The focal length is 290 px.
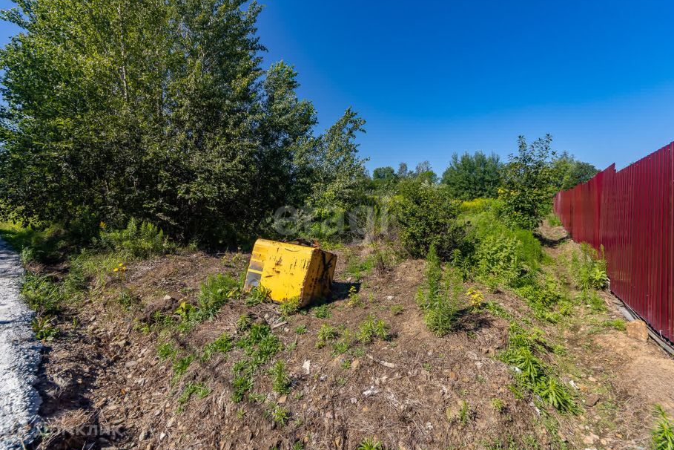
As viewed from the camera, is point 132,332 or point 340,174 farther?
point 340,174

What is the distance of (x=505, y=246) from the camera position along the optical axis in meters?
5.90

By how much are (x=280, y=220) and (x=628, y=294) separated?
964 centimetres

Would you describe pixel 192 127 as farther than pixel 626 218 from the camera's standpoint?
Yes

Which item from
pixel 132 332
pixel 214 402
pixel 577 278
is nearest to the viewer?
pixel 214 402

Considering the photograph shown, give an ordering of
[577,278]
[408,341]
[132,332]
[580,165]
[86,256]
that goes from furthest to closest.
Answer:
[580,165]
[86,256]
[577,278]
[132,332]
[408,341]

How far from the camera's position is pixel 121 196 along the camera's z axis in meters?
8.38

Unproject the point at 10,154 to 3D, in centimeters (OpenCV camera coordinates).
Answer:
(-916, -197, 792)

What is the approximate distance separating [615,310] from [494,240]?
2.20 metres

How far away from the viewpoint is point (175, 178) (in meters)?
8.54

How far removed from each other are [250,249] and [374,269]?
449cm

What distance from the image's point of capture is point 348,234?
11.0 meters

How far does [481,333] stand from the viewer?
3.51m

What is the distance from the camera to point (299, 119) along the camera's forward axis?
40.6 ft

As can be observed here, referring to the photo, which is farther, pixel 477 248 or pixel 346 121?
pixel 346 121

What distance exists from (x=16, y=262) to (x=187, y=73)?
24.8 ft

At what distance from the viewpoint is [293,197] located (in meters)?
11.9

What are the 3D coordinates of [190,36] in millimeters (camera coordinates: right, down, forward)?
(-5633, -7208, 10869)

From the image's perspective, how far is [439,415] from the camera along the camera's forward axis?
8.26 feet

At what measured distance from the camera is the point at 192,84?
8.82 m

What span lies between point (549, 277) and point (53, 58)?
15.6 meters

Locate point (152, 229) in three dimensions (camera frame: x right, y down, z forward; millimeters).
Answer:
(-5078, 109, 7857)

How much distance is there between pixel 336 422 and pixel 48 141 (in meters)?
10.6
